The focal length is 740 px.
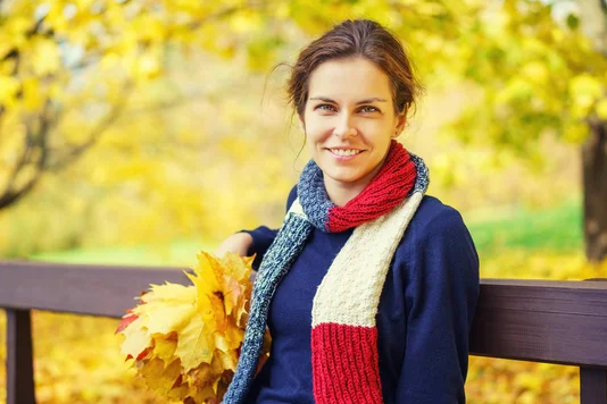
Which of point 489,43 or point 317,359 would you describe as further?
point 489,43

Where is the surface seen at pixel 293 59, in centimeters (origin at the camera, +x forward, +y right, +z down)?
(201, -3, -38)

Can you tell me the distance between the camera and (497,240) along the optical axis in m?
11.2

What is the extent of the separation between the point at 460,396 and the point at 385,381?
17cm

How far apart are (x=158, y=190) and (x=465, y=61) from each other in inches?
203

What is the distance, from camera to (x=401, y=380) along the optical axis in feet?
5.37

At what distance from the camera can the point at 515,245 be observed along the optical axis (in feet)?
34.4

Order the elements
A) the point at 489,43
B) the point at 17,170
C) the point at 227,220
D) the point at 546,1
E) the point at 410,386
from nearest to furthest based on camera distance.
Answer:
the point at 410,386
the point at 489,43
the point at 546,1
the point at 17,170
the point at 227,220

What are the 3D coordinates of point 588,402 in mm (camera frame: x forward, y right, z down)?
(1641, 625, 441)

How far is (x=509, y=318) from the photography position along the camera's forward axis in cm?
170

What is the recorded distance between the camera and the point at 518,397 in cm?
410

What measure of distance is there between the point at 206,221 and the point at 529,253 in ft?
14.9

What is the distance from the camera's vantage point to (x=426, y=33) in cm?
490

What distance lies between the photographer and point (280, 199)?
12.6m

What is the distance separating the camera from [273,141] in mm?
12015

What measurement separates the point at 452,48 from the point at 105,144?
15.6 feet

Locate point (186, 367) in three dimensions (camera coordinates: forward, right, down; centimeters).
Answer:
(186, -29, 41)

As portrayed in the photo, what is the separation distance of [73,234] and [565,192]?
9.13 m

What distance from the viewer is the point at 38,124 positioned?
8145 mm

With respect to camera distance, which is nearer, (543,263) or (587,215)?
(587,215)

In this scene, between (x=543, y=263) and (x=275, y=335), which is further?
(x=543, y=263)

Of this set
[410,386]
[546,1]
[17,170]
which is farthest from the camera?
[17,170]

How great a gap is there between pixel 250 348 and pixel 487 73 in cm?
347
